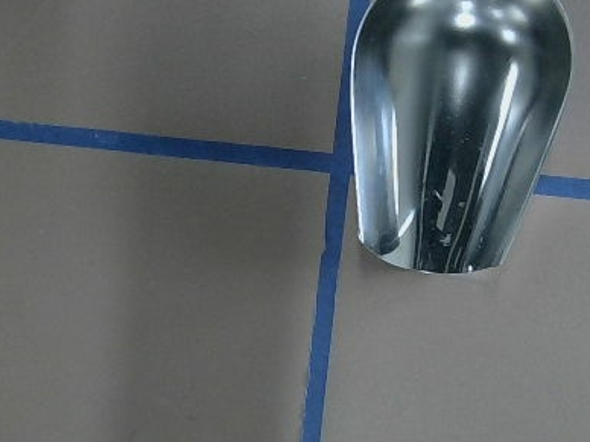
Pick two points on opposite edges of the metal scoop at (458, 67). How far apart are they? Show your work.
Physical size ≈ 9.6 cm
Opposite edges: (352, 67), (570, 67)
Size in pixels = 570 - 352 = 218 px
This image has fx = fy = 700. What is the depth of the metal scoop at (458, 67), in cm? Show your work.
Distance from the camera = focal length × physical size / size in pixels = 700 × 9.6 / 218 = 30.8 cm
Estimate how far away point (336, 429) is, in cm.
35.9
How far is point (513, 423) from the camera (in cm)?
35.4
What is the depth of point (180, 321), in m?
0.36
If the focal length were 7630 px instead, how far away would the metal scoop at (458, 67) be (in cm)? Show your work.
Distance from the camera = focal length × physical size / size in pixels = 7630 × 9.6 / 218 = 336.0 cm
